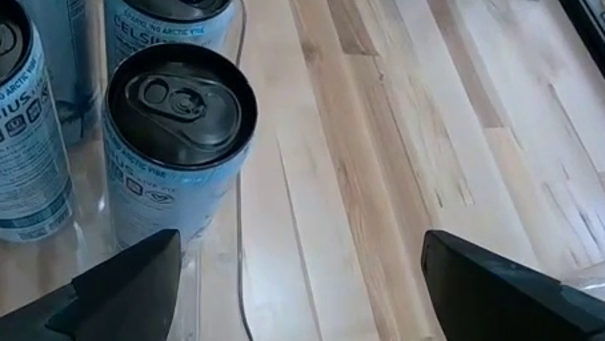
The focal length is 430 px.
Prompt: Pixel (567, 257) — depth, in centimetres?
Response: 41.3 centimetres

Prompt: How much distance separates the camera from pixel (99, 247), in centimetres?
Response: 26.9 centimetres

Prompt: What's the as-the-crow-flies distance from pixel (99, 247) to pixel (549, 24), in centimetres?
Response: 59.0 centimetres

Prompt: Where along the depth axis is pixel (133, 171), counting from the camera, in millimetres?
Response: 148 millimetres

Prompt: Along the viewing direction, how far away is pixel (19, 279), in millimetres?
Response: 244 millimetres

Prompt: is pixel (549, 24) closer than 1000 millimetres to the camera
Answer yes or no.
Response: yes

